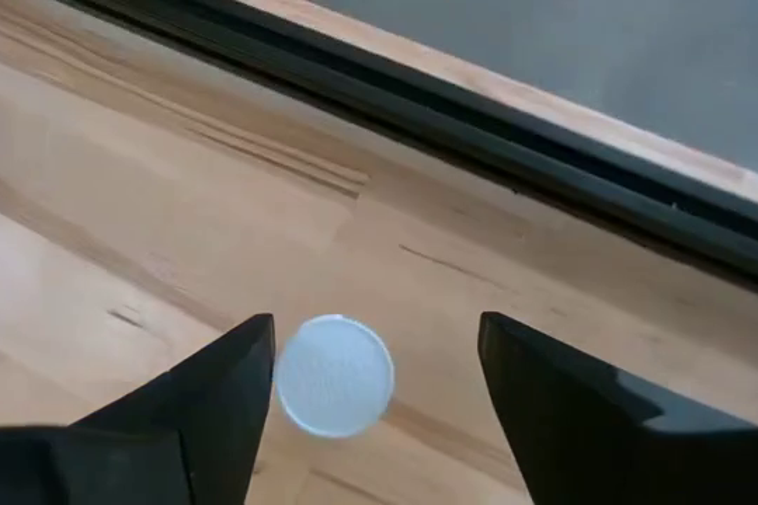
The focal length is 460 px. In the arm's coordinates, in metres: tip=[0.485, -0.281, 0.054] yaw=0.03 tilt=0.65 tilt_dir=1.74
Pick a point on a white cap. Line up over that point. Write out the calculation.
White cap: at (336, 365)
Where the gripper would land: (386, 330)
Offset right in the picture ≈ -0.011 m
Offset up in the picture ≈ -0.008 m
Picture right, in the arm's axes = (cos(yaw), sin(yaw)) = (cos(0.03), sin(0.03)) = (1.000, 0.030)
Picture up, in the arm's axes = (-sin(yaw), cos(yaw)) = (-0.030, 1.000)
Move = offset right · picture right + offset up · picture up = -0.011 · (1.000, 0.030) + (-0.008) · (-0.030, 1.000) = (-0.011, -0.008) m
New position = tip + move = (0.485, -0.281) + (-0.011, -0.008) = (0.474, -0.289) m
Distance to move = √((-0.011)² + (-0.008)²) = 0.014 m
Lined up before the move (within 0.02 m)? 0.014 < 0.02, so yes
